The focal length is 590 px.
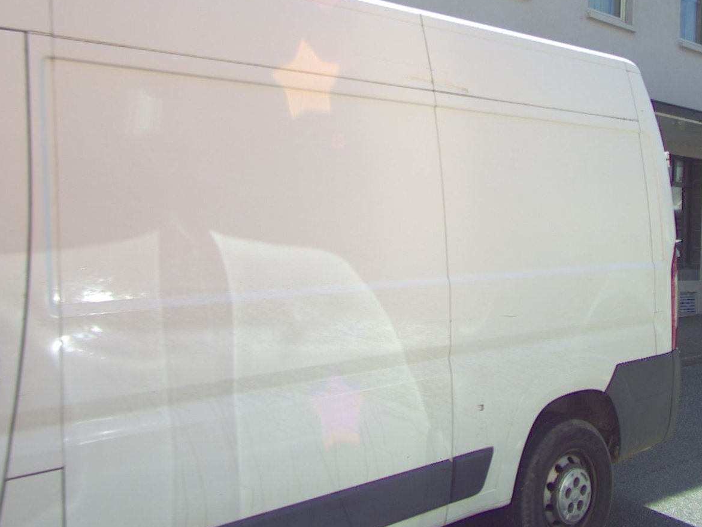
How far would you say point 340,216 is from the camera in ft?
7.03

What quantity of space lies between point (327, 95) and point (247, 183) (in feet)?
1.49

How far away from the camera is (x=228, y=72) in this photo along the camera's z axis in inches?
76.1

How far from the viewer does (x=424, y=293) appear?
2311 millimetres

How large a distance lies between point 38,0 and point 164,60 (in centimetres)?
37

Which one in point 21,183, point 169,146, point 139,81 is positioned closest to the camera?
point 139,81

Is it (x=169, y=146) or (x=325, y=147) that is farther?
(x=325, y=147)

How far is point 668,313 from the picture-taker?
326 centimetres

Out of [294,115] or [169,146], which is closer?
[169,146]

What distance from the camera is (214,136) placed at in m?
1.87

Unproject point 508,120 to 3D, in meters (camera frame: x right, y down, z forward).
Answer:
(0.70, -0.62, 2.62)

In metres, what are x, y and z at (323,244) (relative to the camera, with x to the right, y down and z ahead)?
(-0.10, -0.07, 2.09)

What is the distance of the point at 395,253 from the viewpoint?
225 centimetres

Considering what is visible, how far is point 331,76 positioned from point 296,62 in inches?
5.4

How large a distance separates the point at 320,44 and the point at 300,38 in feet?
0.25

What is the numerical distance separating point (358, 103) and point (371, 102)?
71mm

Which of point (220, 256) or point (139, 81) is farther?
point (220, 256)

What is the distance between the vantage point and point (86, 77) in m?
1.65

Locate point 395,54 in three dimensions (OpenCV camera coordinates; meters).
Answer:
(0.18, -0.80, 2.31)

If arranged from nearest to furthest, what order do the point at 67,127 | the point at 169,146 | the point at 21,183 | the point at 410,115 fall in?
the point at 169,146, the point at 21,183, the point at 410,115, the point at 67,127

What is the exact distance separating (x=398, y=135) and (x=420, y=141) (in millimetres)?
106

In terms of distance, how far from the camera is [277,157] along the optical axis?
1987 mm

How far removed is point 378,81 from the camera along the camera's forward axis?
2243mm
